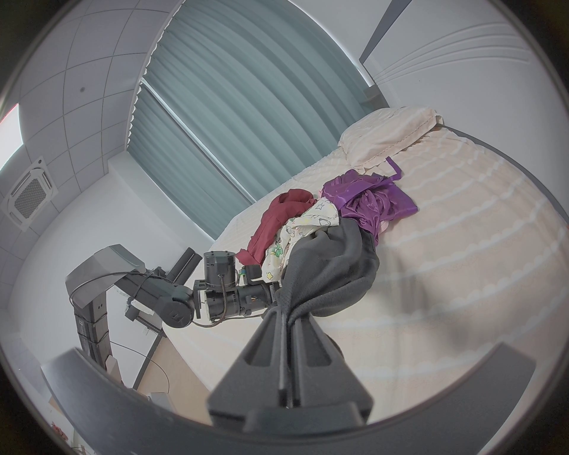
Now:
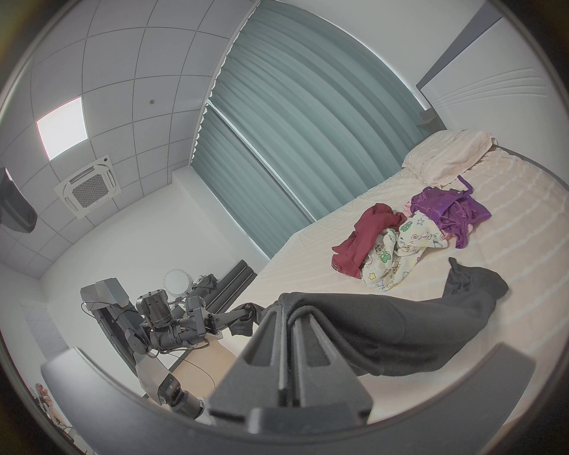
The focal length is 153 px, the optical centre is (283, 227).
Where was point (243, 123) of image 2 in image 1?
[177, 101]
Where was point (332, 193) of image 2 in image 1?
[271, 174]
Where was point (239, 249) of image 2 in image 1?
[184, 237]
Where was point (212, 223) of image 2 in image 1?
[153, 213]
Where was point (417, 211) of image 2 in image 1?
[321, 200]
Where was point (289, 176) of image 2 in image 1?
[226, 157]
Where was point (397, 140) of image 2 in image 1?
[337, 119]
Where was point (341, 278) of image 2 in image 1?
hidden
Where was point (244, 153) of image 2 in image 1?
[179, 134]
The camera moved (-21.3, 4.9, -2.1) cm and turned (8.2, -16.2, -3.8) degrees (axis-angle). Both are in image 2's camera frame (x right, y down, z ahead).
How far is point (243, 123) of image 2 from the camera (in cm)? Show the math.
In image 1: (177, 101)
Lens distortion: too large to triangulate
Estimated depth ≈ 184.4 cm
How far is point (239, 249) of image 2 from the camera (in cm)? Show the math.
In image 1: (184, 237)
Lens distortion: too large to triangulate
Estimated depth ≈ 300.4 cm
